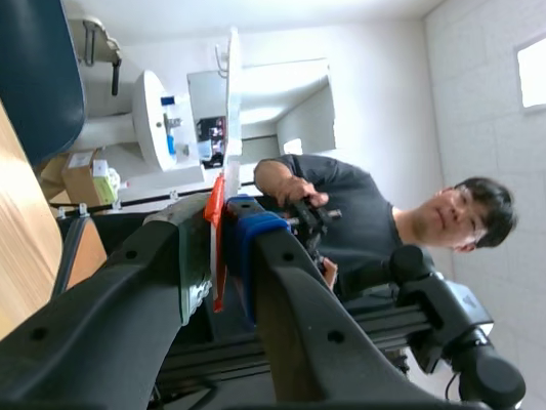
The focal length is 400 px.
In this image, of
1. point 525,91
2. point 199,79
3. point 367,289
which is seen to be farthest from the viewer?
point 199,79

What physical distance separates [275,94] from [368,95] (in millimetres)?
592

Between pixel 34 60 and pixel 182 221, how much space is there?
487mm

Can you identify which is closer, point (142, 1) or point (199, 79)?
point (142, 1)

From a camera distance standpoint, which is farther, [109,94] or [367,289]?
[109,94]

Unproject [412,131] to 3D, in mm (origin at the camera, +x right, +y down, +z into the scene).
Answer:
(876, -462, 2541)

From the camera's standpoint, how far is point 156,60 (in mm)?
2313

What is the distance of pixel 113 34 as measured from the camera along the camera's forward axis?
84.14 inches

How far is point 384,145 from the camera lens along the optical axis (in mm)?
2527

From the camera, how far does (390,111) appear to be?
251.6 centimetres

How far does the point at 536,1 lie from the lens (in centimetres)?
174.7

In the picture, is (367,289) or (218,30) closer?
(367,289)

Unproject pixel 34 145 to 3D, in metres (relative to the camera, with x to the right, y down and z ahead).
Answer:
(-0.300, -0.075, 0.490)

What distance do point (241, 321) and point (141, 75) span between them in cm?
156.2

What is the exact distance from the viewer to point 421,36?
8.229ft

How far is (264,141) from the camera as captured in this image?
279.6cm

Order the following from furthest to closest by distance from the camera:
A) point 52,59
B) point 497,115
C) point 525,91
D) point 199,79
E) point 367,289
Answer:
point 199,79 > point 497,115 > point 525,91 > point 367,289 > point 52,59

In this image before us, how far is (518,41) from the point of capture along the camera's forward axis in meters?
1.870

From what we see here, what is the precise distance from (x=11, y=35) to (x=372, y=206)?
89.7 cm

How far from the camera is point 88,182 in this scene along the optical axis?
72.46 inches

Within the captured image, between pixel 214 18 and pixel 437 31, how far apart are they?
4.340ft

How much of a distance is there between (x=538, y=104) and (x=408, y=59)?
898 millimetres

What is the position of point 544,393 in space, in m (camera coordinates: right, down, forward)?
(1.406, 0.975, 2.109)
